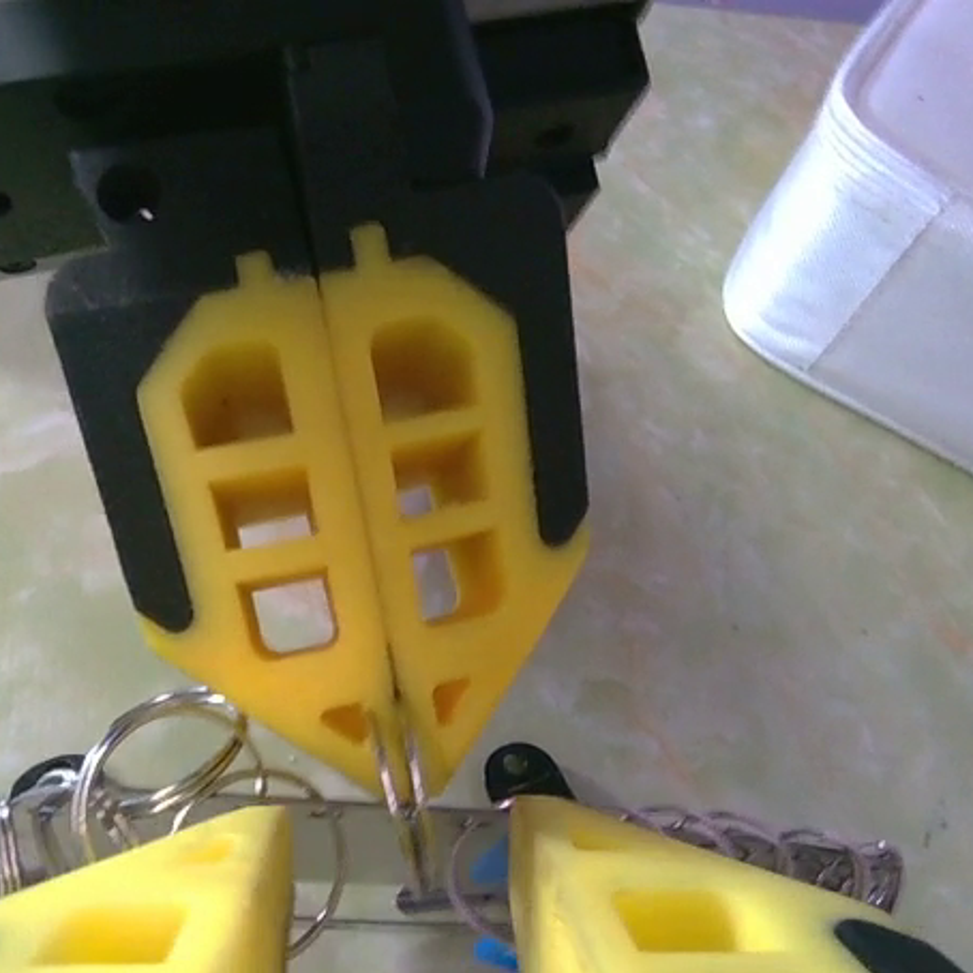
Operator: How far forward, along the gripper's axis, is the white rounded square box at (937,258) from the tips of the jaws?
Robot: About 0.225 metres.
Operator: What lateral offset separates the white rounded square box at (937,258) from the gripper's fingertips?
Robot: Roughly 0.187 metres to the right.
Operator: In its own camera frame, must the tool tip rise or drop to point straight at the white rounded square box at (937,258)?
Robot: The gripper should go up.
